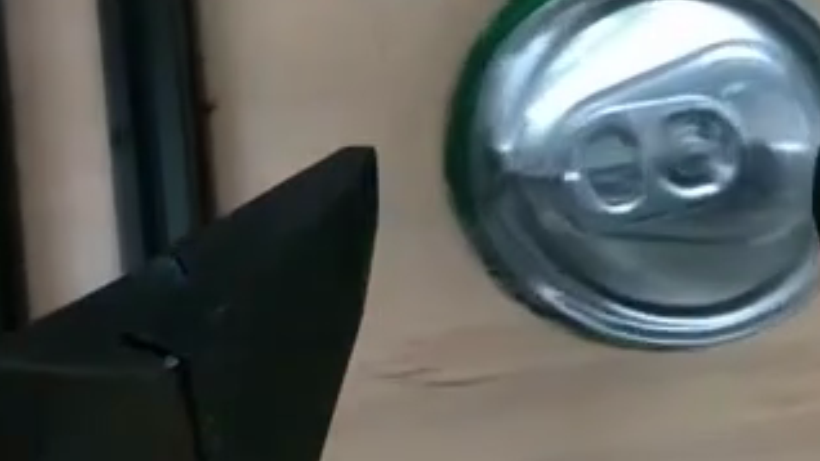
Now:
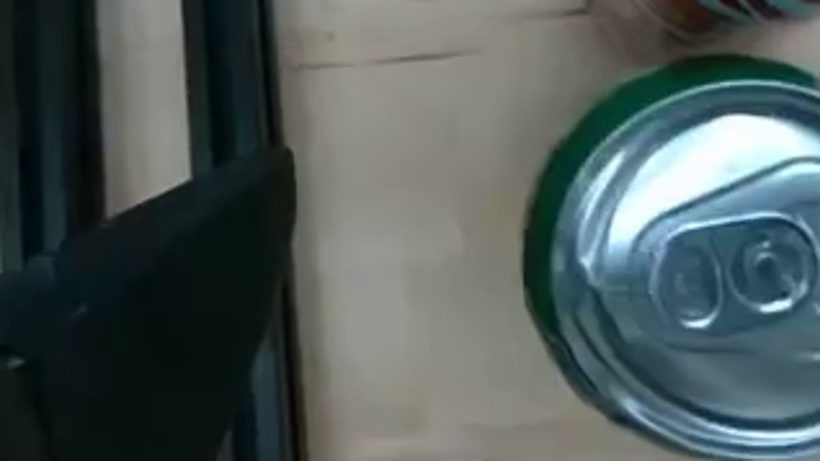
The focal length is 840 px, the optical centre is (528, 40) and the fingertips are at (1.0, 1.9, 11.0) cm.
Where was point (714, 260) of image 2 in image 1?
[638, 144]
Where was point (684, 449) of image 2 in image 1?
[604, 337]
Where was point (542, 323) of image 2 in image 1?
[462, 216]
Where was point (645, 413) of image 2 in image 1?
[564, 300]
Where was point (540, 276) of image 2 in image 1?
[459, 168]
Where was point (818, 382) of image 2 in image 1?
[738, 268]
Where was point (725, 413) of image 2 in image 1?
[645, 300]
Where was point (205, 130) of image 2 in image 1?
[117, 41]
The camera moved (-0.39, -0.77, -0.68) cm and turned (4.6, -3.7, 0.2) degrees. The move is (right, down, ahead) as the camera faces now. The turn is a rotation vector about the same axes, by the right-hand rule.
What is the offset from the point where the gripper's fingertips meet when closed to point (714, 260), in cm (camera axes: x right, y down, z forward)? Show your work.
Same point in image 1: (638, 144)
Lens distortion: small
Without the rotation = (638, 144) rotated by (-4.6, 3.7, -0.2) degrees = (696, 214)
Parallax in y = 214 - 260 = -46 px
Pixels from centre = 214 - 40 = 174 px
Depth = (focal length * move down - pixels from centre * move ahead) / parallax = (840 * (-0.77) - 174 * (-0.68)) / (-46) = (-646.8 - (-118.32)) / (-46) = -528.48 / (-46) = 11.5 cm
Right of the camera = (x - centre x) * depth / focal length = (714 - 528) * 11.5 / 840 = 2.5 cm
Down from the camera = (y - centre y) * depth / focal length = (260 - 40) * 11.5 / 840 = 3.0 cm
From the fingertips = (right, down, depth) - fingertips = (2.5, 3.0, 11.5) - (1.0, 1.9, 11.0) = (1.5, 1.1, 0.5) cm
Would closing now pinch that exact spot? maybe
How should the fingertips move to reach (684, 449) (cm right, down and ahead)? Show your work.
Same point in image 1: (604, 337)
Lens distortion: small, but there's too little parallax to triangulate reliably
Estimated depth ≈ 11.7 cm
Right of the camera = (x - centre x) * depth / focal length = (684 - 528) * 11.7 / 840 = 2.2 cm
Down from the camera = (y - centre y) * depth / focal length = (449 - 40) * 11.7 / 840 = 5.7 cm
From the fingertips = (right, down, depth) - fingertips = (2.2, 5.7, 11.7) - (1.0, 1.9, 11.0) = (1.2, 3.8, 0.7) cm
Would closing now pinch that exact spot? no
